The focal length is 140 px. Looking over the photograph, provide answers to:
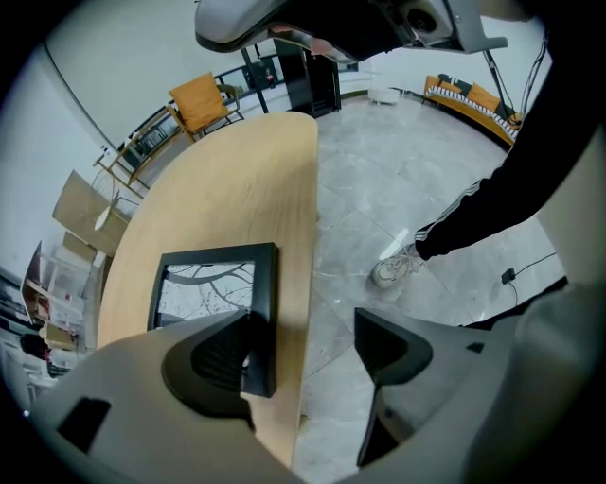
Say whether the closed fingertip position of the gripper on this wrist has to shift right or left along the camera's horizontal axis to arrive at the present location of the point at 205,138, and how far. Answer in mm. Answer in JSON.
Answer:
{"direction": "left", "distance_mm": 327}

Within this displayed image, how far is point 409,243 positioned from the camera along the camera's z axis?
1.808 feet

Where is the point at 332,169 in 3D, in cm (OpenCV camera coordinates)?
(19.4, -45.1, 82.9)

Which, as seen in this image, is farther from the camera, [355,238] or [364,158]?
[364,158]

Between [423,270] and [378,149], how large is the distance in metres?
0.872

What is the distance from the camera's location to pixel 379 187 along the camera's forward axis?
2.324 feet

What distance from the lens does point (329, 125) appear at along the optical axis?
1.126 metres

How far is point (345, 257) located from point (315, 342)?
13.90 inches

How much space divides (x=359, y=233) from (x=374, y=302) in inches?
11.85

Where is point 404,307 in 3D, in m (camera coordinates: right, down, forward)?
(0.398, 0.257, 0.453)

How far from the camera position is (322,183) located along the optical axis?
0.790 m

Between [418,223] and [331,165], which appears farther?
[331,165]

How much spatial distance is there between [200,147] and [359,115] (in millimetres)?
1630

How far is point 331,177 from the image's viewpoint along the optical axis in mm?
800

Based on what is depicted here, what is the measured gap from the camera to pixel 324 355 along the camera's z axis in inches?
16.95

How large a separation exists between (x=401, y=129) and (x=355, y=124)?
0.430 metres

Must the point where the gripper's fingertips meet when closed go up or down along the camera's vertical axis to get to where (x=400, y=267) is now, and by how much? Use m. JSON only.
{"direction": "down", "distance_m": 0.041}

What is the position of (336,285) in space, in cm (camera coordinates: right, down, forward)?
(13.7, 17.5, 53.8)

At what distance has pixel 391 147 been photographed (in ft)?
2.777

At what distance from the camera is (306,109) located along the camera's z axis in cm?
119.9

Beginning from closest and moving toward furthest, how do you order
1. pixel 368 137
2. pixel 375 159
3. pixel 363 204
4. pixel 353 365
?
pixel 353 365 < pixel 363 204 < pixel 375 159 < pixel 368 137

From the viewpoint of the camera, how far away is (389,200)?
2.168 feet

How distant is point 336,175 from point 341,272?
58.3 cm

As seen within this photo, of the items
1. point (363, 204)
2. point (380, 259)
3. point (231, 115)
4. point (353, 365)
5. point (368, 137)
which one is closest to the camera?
point (353, 365)

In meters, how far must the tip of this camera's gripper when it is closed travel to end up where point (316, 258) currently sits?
0.496

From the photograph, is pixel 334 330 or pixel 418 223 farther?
pixel 418 223

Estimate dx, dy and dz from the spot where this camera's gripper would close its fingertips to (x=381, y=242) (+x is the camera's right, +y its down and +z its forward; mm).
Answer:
(340, -49, 471)
